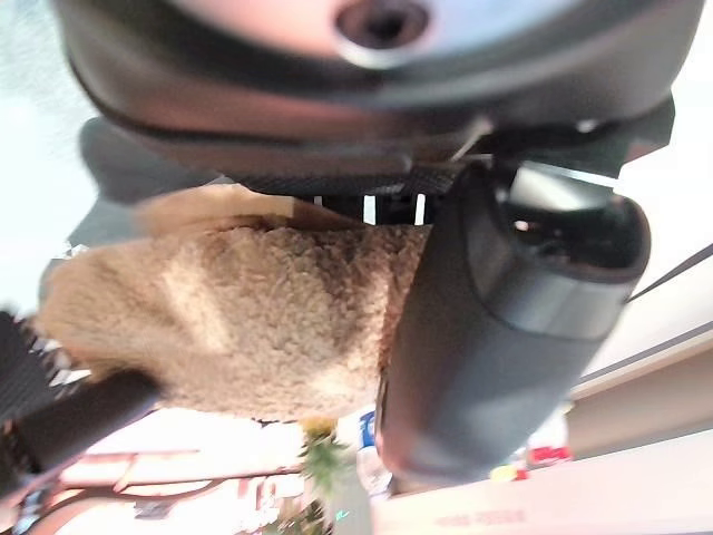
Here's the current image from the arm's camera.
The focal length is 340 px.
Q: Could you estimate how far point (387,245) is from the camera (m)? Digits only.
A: 0.089
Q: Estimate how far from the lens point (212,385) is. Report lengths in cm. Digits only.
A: 11.5
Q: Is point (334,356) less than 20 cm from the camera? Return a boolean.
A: True
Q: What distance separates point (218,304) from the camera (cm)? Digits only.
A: 9.6
